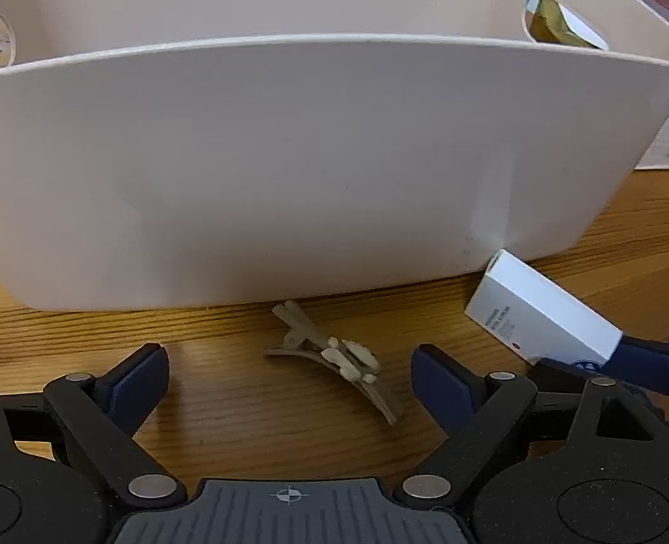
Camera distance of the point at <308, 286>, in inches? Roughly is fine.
6 inches
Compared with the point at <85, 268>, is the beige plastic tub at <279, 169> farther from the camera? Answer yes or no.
no
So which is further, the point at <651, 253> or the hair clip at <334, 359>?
the point at <651, 253>
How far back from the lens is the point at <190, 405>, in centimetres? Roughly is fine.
16 centimetres
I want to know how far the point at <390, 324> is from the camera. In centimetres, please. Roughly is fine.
18 centimetres
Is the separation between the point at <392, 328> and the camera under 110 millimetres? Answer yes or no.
no
